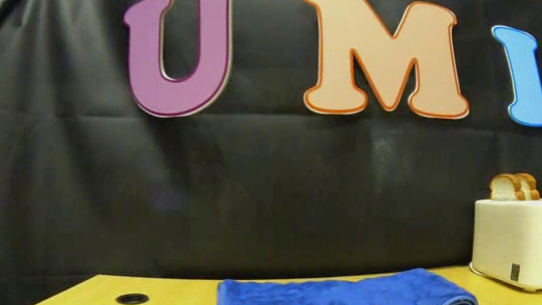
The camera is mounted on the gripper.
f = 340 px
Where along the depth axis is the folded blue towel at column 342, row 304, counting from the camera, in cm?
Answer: The camera is 34 cm from the folded blue towel at column 342, row 304.
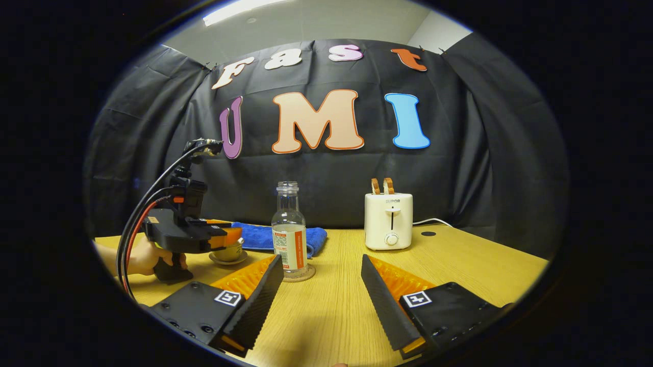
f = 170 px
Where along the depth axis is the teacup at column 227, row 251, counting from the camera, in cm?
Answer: The camera is 28 cm from the teacup at column 227, row 251.
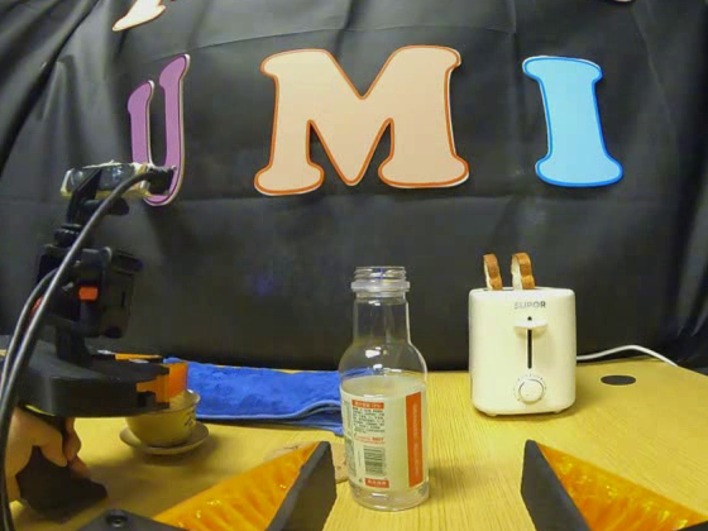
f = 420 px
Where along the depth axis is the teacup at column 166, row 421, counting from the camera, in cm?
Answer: The camera is 34 cm from the teacup at column 166, row 421.
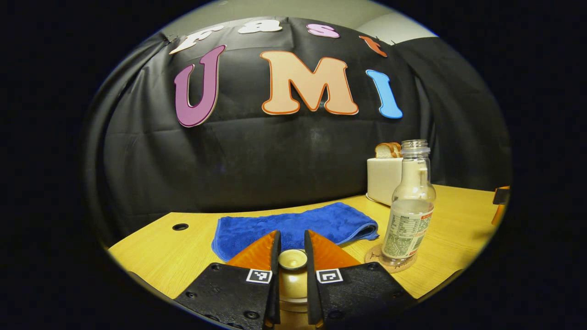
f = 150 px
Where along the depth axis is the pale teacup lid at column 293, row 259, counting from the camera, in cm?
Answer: The camera is 10 cm from the pale teacup lid at column 293, row 259.
